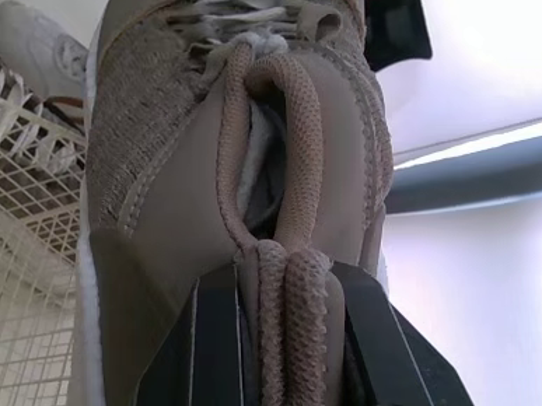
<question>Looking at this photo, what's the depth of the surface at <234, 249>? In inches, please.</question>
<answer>3.7in</answer>
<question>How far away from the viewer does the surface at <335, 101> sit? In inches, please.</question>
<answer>4.5in</answer>
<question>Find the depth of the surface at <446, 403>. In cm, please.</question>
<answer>6.2cm</answer>
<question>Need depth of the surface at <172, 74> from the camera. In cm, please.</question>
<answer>14.1cm</answer>
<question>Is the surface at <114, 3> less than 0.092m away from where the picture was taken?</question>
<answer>nope</answer>
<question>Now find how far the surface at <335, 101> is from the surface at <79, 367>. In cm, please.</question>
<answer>7.2cm</answer>
